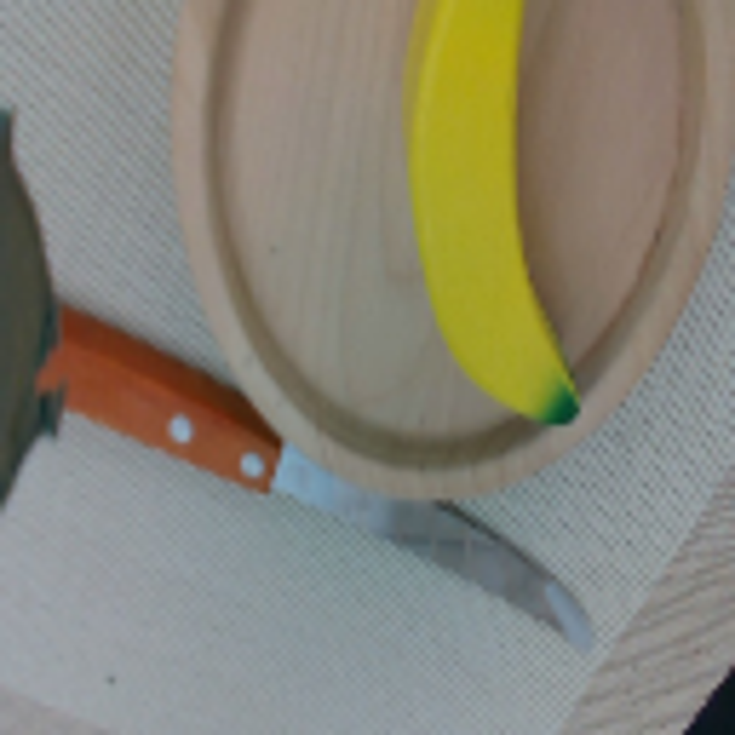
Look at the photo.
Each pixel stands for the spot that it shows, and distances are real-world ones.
the spot at pixel x=473, y=249 → the spot at pixel x=48, y=129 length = 101 mm
less depth (the spot at pixel x=129, y=565 vs the spot at pixel x=628, y=140) = the spot at pixel x=628, y=140
banana pixel = x=490, y=198
